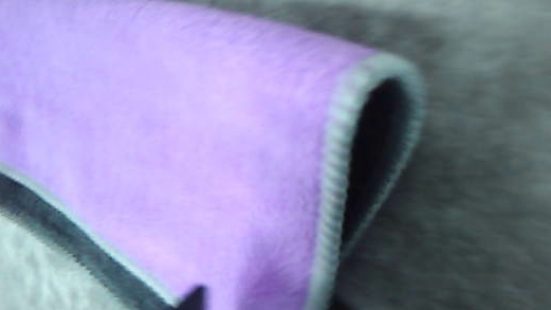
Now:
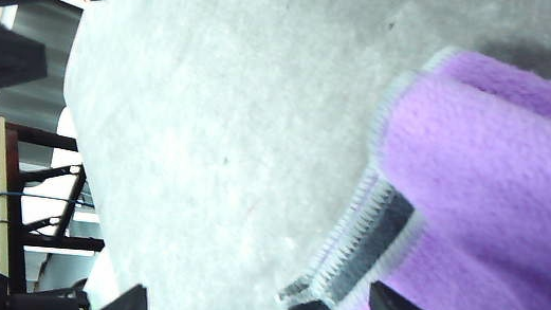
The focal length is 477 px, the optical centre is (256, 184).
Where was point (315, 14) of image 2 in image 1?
out of view
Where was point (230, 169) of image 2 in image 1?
out of view
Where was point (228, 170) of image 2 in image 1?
out of view
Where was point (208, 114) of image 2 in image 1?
out of view
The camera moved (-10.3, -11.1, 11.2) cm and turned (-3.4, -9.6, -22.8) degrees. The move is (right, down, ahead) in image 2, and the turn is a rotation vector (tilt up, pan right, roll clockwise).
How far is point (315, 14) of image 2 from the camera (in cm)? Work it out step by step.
Match in image 1: out of view, so can't triangulate
Depth by eye ≈ 22.7 cm
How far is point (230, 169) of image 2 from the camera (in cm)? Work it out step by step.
Match in image 1: out of view, so can't triangulate
Depth by eye ≈ 26.6 cm
